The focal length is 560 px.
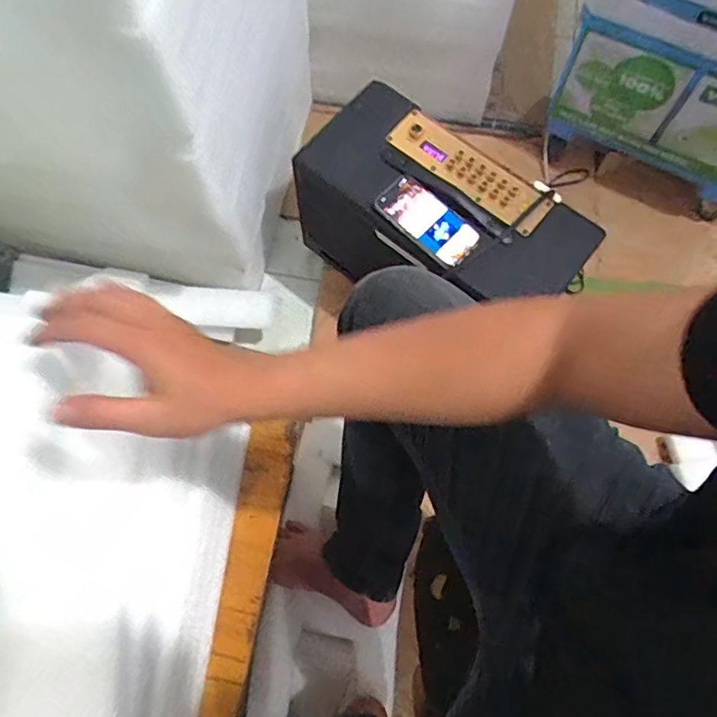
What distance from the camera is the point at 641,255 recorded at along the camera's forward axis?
1293mm

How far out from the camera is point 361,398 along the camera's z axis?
399 mm

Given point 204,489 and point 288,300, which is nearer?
point 204,489

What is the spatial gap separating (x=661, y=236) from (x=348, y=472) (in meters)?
0.995

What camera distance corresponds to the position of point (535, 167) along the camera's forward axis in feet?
4.373

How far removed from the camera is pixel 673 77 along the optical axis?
107.0 cm

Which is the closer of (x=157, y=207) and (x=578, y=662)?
(x=578, y=662)

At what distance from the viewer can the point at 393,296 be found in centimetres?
59.2

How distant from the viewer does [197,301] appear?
3.575 feet

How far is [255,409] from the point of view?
39.7 centimetres

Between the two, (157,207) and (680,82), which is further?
(680,82)

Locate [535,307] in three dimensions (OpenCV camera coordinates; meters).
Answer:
(0.122, -0.035, 0.385)

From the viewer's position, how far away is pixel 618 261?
1.277m

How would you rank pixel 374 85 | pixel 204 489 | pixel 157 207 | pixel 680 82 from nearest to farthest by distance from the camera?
1. pixel 204 489
2. pixel 157 207
3. pixel 374 85
4. pixel 680 82

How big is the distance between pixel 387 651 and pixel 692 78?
3.761ft

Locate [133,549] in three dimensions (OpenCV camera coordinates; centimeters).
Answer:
(-20.2, 17.1, 49.9)

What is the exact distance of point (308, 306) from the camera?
45.66 inches

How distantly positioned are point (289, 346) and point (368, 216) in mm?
371

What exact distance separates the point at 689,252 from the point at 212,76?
3.848 feet

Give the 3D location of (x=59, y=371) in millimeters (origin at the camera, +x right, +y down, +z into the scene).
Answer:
(-249, 11, 465)

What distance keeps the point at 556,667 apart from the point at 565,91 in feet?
3.633

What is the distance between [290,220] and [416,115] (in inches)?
14.52

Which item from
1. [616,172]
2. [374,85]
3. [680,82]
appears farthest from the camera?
[616,172]
